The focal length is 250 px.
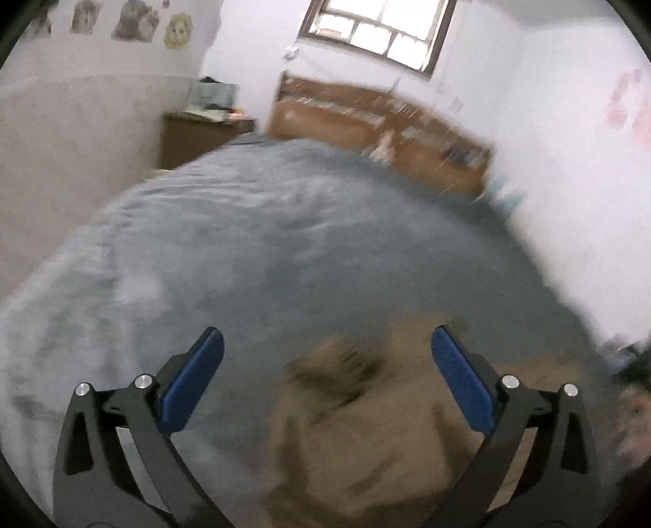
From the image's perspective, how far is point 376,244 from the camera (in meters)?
0.729

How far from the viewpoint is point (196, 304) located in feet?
1.209

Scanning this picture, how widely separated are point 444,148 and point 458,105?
17.14 inches

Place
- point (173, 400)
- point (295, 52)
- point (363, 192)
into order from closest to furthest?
point (173, 400) < point (363, 192) < point (295, 52)

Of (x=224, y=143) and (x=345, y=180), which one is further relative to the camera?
(x=224, y=143)

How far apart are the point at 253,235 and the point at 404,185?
1.137 m

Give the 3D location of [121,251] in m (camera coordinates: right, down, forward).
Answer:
(-0.409, -0.024, 0.391)

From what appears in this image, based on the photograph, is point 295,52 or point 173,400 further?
point 295,52

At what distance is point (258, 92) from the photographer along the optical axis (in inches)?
65.24

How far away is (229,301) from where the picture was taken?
15.70 inches

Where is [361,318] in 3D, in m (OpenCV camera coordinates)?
(0.066, 0.101, 0.461)

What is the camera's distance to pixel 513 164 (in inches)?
57.18

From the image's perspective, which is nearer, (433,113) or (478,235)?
(478,235)

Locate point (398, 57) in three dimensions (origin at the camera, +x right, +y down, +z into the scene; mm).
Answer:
(586, -1655, 1480)

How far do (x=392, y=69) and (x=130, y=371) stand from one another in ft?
7.319

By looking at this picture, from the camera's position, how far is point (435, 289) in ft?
2.043

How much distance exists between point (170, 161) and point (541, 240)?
259.4 centimetres

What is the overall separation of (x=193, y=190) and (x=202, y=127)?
1.139 meters

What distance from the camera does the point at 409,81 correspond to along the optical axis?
60.73 inches

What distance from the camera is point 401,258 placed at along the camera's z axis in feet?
2.310

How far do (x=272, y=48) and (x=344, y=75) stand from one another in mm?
640

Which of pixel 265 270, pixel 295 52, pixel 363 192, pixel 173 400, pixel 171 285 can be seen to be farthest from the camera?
pixel 295 52

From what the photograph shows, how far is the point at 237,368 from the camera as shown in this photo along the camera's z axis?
30.8 centimetres
